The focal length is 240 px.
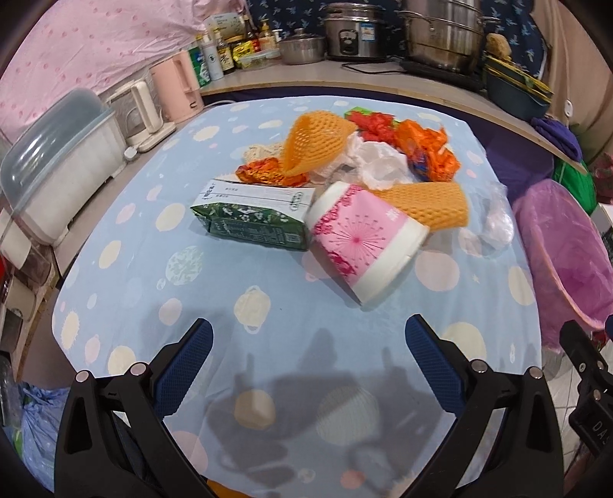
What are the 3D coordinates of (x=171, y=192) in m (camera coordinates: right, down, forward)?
(-0.211, -0.087, 0.316)

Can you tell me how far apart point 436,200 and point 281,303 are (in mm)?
174

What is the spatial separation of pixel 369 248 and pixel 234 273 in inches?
5.17

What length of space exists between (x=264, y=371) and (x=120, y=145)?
0.677 meters

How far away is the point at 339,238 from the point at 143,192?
361 mm

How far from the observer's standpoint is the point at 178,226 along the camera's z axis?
0.885 ft

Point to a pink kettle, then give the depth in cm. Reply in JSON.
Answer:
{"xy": [178, 86], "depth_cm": 53.4}

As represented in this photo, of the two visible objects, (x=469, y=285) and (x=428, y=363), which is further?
(x=469, y=285)

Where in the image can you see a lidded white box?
(50, 169)

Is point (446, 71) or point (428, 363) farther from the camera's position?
point (446, 71)

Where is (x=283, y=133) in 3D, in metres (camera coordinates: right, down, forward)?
(-0.042, -0.201, 0.377)

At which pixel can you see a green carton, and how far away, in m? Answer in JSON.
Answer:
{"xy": [253, 220], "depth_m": 0.210}

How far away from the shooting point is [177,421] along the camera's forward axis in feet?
0.456

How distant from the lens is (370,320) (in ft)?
0.607

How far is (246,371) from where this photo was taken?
16.8 centimetres

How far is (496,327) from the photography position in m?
0.162

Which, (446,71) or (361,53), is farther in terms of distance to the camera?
(361,53)

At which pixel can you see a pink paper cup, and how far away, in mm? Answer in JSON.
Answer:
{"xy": [364, 249], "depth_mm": 171}

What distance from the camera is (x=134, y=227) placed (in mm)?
283

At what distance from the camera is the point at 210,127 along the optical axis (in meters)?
0.450

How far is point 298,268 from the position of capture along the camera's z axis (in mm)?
221

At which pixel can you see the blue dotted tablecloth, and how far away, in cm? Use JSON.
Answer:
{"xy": [161, 291], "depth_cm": 21.6}
